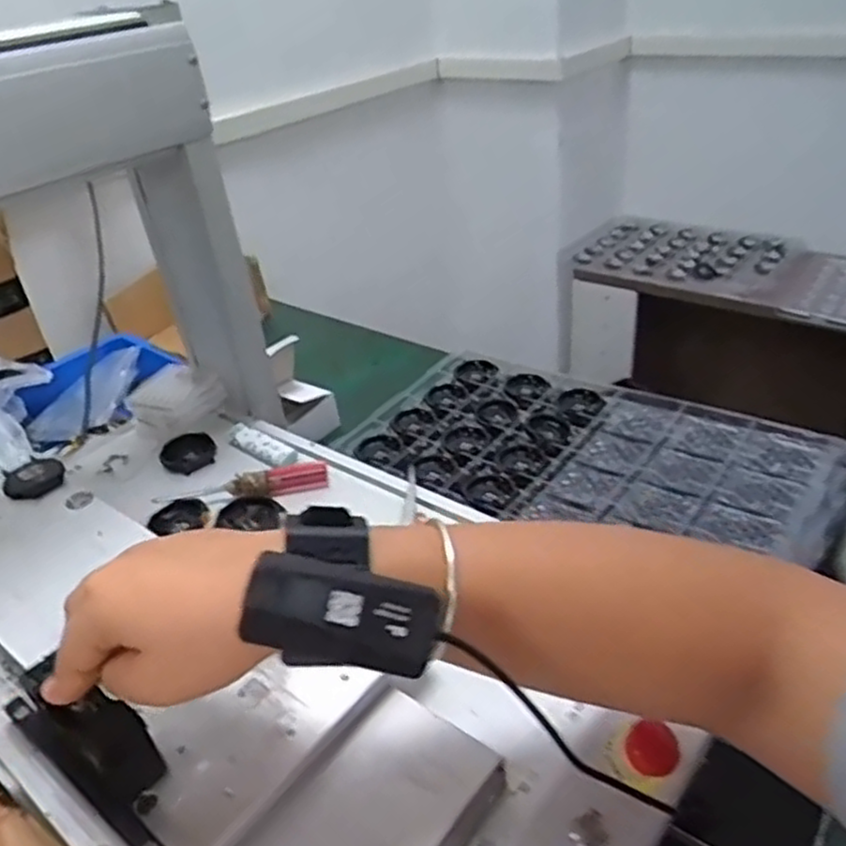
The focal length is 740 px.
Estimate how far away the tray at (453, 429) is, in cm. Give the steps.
Opposite edges: (333, 445), (605, 402)
Physical size ≈ 29.9 cm
Size in pixels = √((605 − 333)² + (445 − 402)²) = 275 px
Distance = focal length × physical size / size in pixels = 740 × 29.9 / 275 = 80.5 cm
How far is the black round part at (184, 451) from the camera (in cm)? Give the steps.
Opposite edges: (159, 454), (216, 454)
Physical size ≈ 5.1 cm
Size in pixels = 216 − 159 = 57 px
Distance = focal length × physical size / size in pixels = 740 × 5.1 / 57 = 66.2 cm
